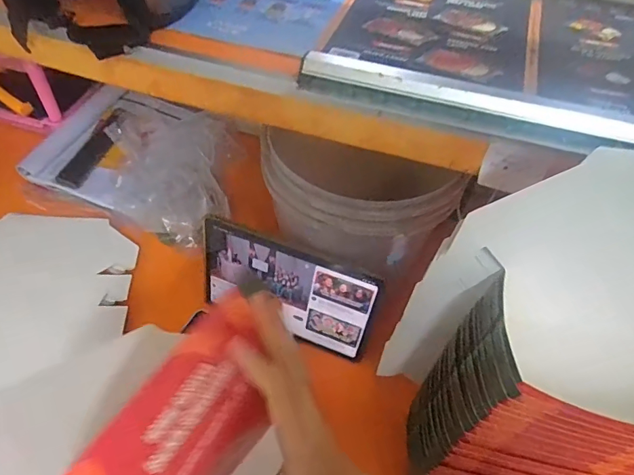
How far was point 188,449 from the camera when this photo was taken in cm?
24.4

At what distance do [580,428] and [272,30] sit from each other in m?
0.493

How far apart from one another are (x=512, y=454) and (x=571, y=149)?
0.274 metres

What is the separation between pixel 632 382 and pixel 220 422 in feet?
1.302

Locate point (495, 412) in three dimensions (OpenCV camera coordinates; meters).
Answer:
(0.143, 0.143, 0.356)

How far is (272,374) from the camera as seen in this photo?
27.1 centimetres

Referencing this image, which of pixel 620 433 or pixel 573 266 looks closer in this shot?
pixel 620 433

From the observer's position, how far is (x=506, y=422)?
359 mm

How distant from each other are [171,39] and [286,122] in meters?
0.155

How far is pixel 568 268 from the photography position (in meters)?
0.421

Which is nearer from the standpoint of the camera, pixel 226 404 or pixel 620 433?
pixel 226 404

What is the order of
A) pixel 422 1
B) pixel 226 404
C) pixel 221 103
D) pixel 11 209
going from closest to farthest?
pixel 226 404
pixel 221 103
pixel 422 1
pixel 11 209

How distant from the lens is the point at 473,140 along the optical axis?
0.435 metres

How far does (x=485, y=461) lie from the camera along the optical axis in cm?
40.9

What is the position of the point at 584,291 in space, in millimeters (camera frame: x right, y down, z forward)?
(248, 52, 429)

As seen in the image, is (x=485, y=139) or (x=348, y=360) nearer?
(x=485, y=139)

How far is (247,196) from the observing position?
86.2 centimetres

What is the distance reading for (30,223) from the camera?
0.753m

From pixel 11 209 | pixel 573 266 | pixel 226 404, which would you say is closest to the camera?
pixel 226 404

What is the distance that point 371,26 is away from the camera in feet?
1.805

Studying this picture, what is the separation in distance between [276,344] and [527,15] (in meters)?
0.528

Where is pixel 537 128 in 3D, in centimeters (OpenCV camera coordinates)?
(19.1, -9.3, 41.6)

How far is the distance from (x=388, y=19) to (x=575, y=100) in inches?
9.10
